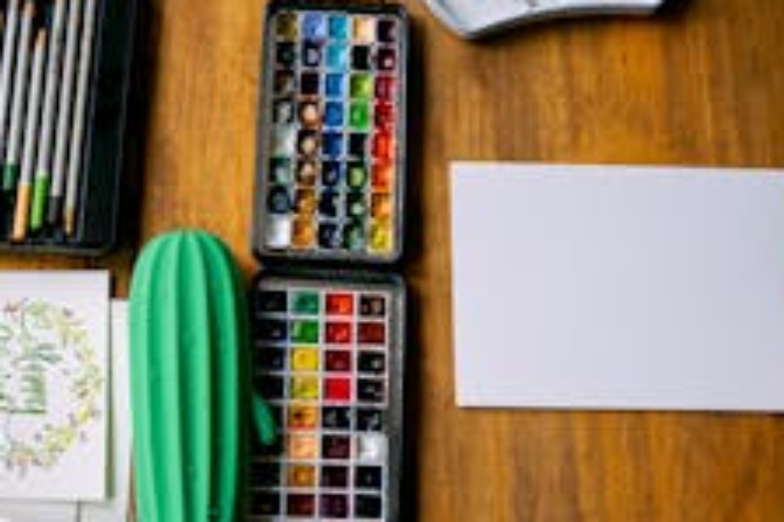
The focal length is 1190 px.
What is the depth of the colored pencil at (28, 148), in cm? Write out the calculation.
Opposite edges: (42, 29), (18, 241)
True size across the view ~ 16.4 cm
Size in pixels = sqrt((42 - 18)**2 + (241 - 29)**2) = 213 px
Distance = focal length * true size / size in pixels = 1190 * 16.4 / 213 = 91.6 cm
